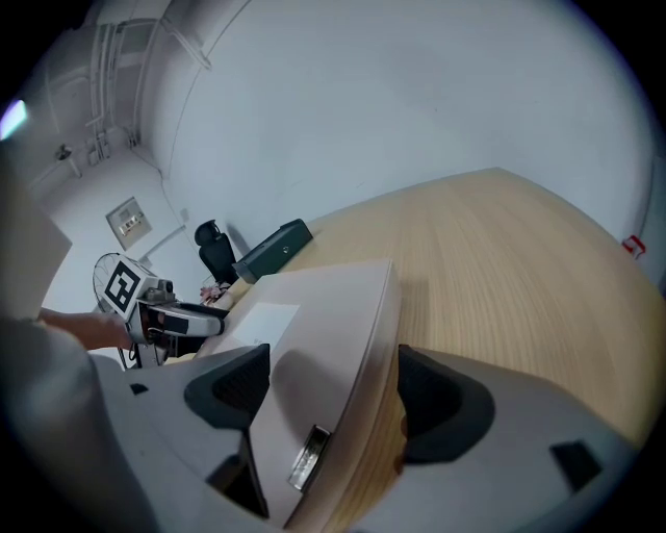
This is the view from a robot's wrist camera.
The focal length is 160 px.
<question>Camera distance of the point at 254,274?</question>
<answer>Around 38.8 cm</answer>
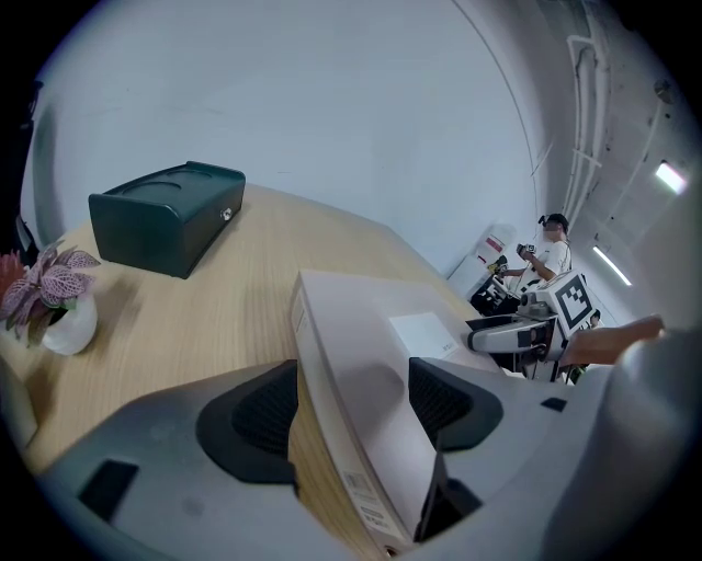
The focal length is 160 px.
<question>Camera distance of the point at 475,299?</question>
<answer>Around 189.1 cm</answer>
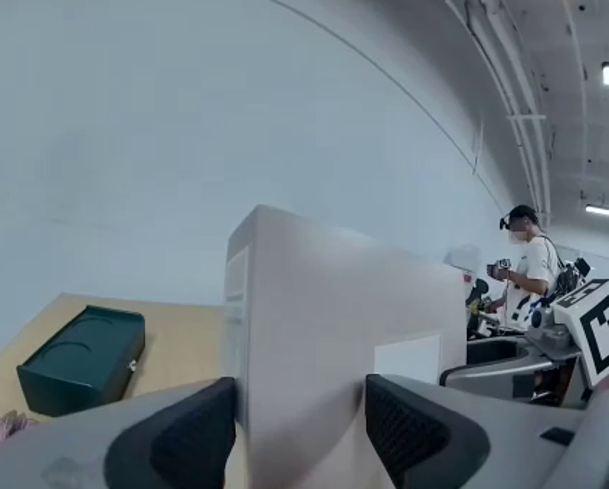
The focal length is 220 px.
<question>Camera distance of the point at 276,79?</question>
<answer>Around 77.3 cm</answer>
